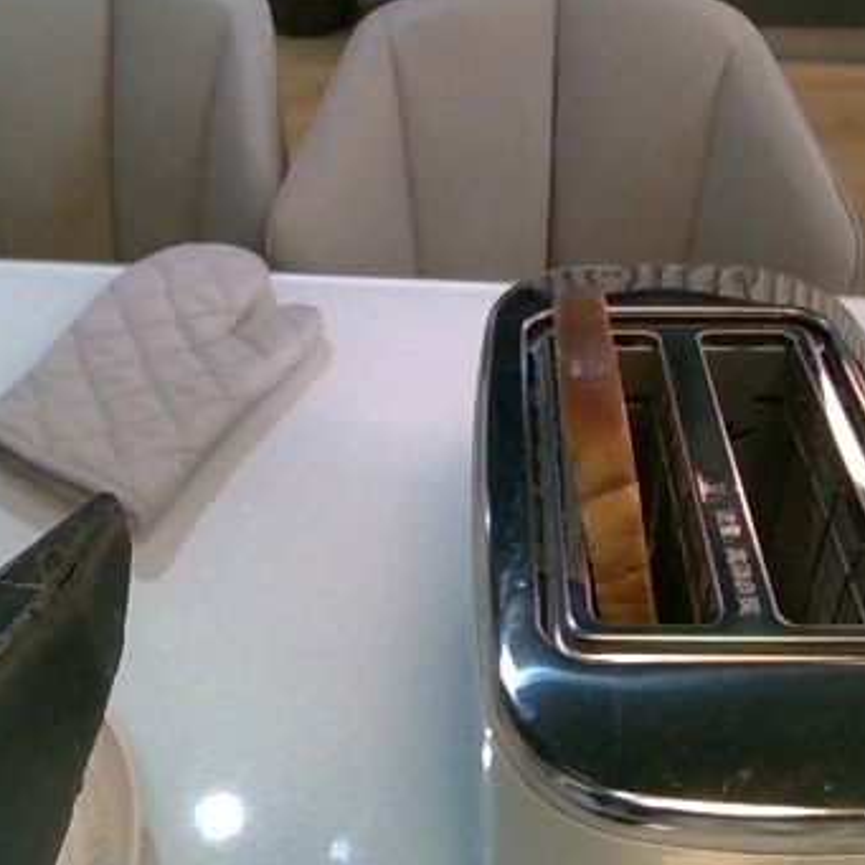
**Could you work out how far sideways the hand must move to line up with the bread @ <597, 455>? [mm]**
right: 34

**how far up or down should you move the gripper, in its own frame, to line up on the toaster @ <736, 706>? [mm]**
down: 149

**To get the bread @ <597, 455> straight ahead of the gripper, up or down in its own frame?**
down

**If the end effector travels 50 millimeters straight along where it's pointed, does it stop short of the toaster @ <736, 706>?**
yes

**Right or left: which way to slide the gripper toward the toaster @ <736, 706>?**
right

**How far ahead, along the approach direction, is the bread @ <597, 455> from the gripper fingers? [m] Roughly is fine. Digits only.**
0.17

